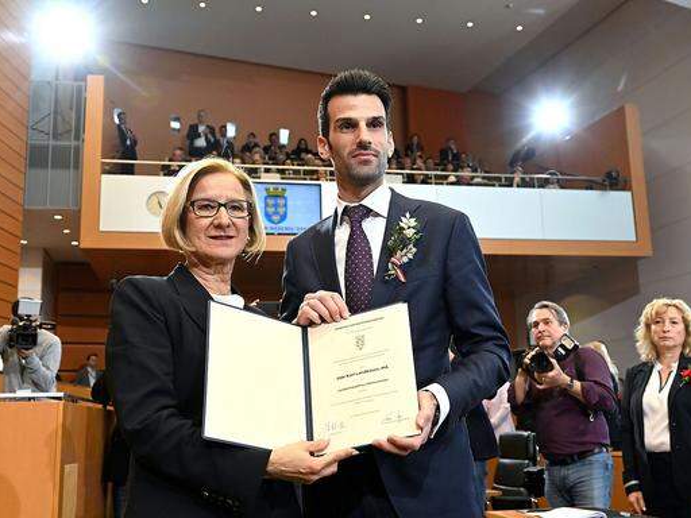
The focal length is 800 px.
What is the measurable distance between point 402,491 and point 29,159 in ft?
32.5

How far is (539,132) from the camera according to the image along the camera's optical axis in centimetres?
1431

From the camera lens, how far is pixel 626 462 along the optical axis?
3.47 meters

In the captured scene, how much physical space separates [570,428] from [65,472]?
2.09 m

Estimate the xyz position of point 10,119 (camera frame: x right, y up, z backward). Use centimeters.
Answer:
(-393, 164, -944)

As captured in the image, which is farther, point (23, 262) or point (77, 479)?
point (23, 262)

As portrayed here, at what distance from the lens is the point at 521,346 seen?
566 inches

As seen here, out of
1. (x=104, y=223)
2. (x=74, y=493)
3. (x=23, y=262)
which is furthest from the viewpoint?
(x=23, y=262)

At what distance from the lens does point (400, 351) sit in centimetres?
142

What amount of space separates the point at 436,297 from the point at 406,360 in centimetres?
24

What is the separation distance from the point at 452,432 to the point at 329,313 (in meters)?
0.34

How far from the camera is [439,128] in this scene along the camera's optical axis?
15.0m

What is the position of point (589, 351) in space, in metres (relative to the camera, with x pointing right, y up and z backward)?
(1.14, -0.43, -3.72)

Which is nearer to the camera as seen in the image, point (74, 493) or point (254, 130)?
point (74, 493)

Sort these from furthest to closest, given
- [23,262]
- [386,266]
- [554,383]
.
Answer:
1. [23,262]
2. [554,383]
3. [386,266]

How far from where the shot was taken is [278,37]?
1305cm

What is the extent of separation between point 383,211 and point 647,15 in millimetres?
11544

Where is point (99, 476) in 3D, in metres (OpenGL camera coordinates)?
(-1.01, -0.90, -3.31)

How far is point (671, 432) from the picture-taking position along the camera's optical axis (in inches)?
129

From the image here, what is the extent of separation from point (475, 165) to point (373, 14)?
2.86m

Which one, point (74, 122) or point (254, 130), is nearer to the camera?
point (74, 122)

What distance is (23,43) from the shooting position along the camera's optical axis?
9.85 metres

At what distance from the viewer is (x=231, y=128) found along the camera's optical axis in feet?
36.8
